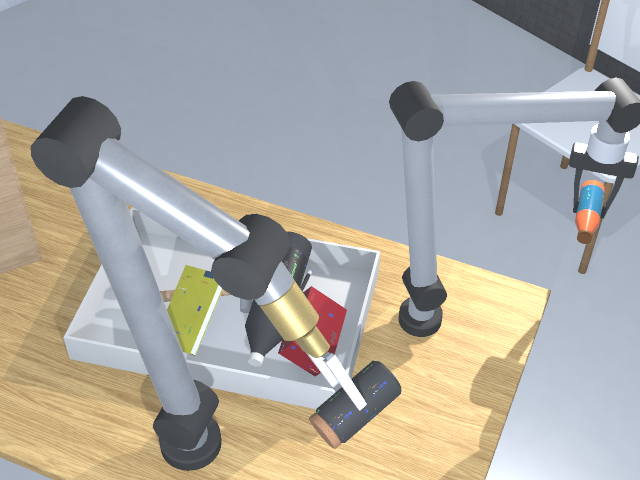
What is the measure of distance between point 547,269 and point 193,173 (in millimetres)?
1359

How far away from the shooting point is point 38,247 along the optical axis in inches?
90.48

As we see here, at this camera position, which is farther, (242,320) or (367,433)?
(242,320)

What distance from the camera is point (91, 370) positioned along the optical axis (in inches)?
82.99

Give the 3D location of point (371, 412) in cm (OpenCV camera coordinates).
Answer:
(8.5, 28.6, 163.8)

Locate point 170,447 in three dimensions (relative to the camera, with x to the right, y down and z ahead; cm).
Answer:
(-29.3, 40.7, 194.0)

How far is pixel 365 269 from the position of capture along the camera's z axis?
2.297 m

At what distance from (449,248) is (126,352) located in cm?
169.4

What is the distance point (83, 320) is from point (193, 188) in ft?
1.643

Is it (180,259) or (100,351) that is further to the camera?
(180,259)

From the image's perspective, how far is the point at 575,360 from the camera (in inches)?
124.81

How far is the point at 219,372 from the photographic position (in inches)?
79.97

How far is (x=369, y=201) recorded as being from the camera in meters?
3.662

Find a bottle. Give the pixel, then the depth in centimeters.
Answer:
(589, 210), 208.6 centimeters

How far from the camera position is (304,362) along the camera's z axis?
2069mm

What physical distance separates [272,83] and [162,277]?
200.5 centimetres

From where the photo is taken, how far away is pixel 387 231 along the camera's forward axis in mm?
3557

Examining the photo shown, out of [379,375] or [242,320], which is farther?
[242,320]

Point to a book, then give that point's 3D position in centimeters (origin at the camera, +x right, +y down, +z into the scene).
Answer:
(193, 306), at (-26.9, 14.1, 210.0)
